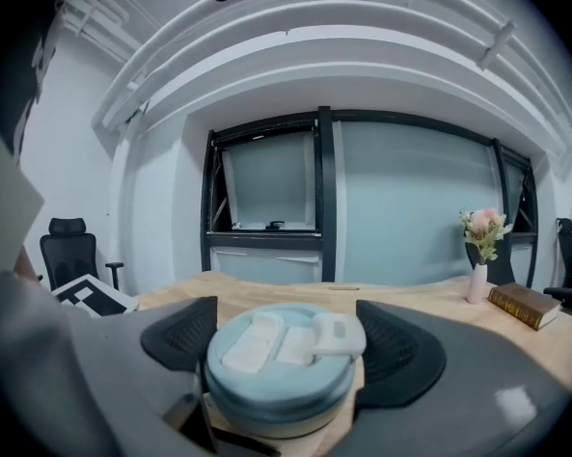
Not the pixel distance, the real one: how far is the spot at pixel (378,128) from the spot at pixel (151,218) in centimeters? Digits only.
181
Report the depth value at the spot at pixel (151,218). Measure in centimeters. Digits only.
87
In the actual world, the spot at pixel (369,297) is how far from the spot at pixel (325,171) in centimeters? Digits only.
71
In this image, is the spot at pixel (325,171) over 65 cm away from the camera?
yes
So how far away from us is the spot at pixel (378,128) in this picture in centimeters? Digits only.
84
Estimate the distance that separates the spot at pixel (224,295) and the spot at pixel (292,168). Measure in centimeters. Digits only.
100
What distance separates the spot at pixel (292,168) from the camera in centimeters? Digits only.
110
